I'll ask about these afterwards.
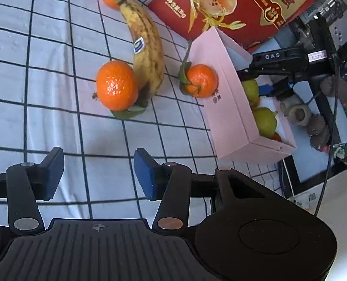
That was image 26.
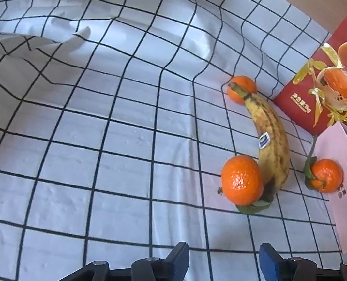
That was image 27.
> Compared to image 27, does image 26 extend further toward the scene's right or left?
Right
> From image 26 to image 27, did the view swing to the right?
No
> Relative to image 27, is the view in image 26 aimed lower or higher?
Lower
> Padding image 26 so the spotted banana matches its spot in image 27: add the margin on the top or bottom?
Top
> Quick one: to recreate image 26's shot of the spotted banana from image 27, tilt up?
No
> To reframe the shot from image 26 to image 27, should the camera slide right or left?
Left
